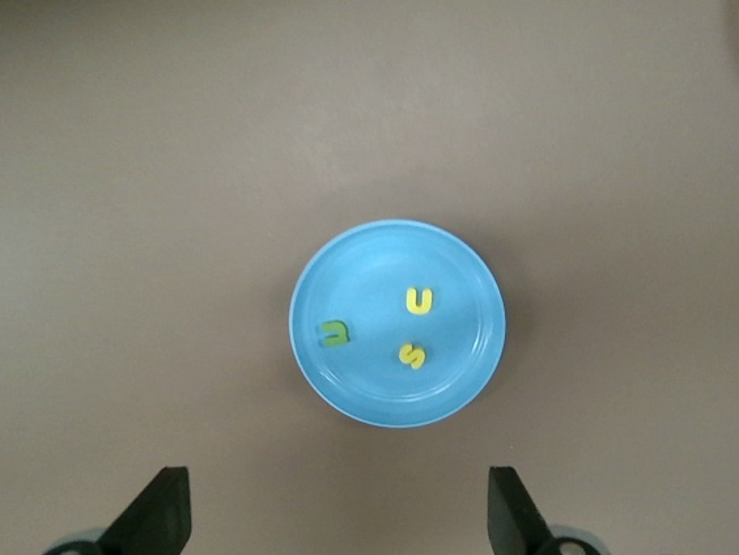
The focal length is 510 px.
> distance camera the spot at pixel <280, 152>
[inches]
Around 18.3 in
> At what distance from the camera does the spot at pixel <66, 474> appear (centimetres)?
Around 53.8 cm
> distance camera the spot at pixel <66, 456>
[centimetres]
Around 53.4 cm
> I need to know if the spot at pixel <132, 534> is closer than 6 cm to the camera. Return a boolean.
False
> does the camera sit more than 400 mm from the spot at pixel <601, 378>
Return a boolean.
True
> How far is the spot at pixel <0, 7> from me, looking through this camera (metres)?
Around 0.455 m
